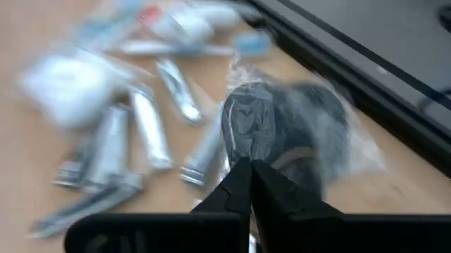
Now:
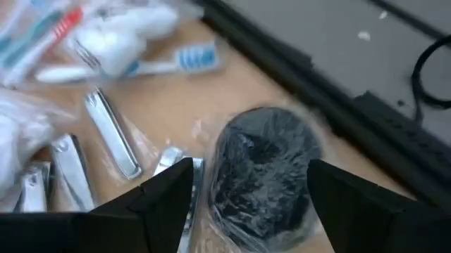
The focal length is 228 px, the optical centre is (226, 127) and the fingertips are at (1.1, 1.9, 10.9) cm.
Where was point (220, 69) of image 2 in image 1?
[266, 57]
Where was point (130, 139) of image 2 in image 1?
[194, 94]
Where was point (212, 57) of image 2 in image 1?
[263, 46]
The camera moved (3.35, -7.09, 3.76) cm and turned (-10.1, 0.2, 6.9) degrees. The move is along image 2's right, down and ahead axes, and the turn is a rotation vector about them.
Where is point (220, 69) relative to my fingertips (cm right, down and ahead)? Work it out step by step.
Same point in image 1: (266, 57)
Lens distortion: small
Corrected for the turn = (266, 57) rotated by (10.1, -0.2, -6.9) degrees = (256, 5)
Parallax in y = 5 - 69 = -64 px
Pixels from centre = 5 - 127 = -122 px
Depth = (focal length * move down - pixels from centre * move ahead) / parallax = (228 * (-7.09) - (-122) * 3.76) / (-64) = (-1616.52 - (-458.72)) / (-64) = -1157.8 / (-64) = 18.1 cm
Right of the camera = (x - centre x) * depth / focal length = (220 - 226) * 18.1 / 228 = -0.5 cm
Down from the camera = (y - centre y) * depth / focal length = (69 - 127) * 18.1 / 228 = -4.6 cm
Offset = (right, down, depth) - fingertips = (-0.5, -4.6, 18.1) - (1.1, 1.9, 10.9) = (-1.6, -6.5, 7.2) cm
Between the fingers? no
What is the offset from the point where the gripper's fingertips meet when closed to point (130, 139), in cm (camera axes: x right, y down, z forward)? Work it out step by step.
Same point in image 1: (194, 94)
Lens distortion: small
Corrected for the turn = (194, 94) rotated by (10.1, -0.2, -6.9) degrees = (185, 56)
Parallax in y = 56 - 139 = -83 px
Pixels from centre = 56 - 127 = -71 px
Depth = (focal length * move down - pixels from centre * move ahead) / parallax = (228 * (-7.09) - (-71) * 3.76) / (-83) = (-1616.52 - (-266.96)) / (-83) = -1349.56 / (-83) = 16.3 cm
Right of the camera = (x - centre x) * depth / focal length = (130 - 226) * 16.3 / 228 = -6.9 cm
Down from the camera = (y - centre y) * depth / focal length = (139 - 127) * 16.3 / 228 = 0.9 cm
Offset = (right, down, depth) - fingertips = (-6.9, 0.9, 16.3) - (1.1, 1.9, 10.9) = (-8.0, -1.0, 5.4) cm
Between the fingers? no
